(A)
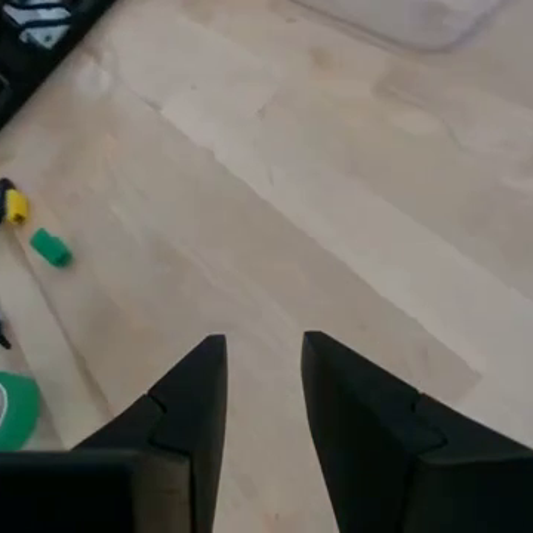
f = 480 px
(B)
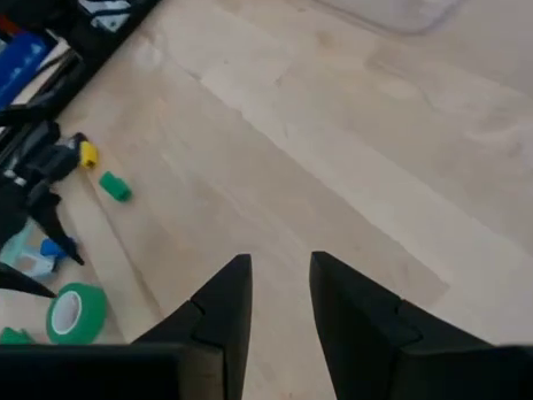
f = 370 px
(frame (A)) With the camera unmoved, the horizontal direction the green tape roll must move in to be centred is right.
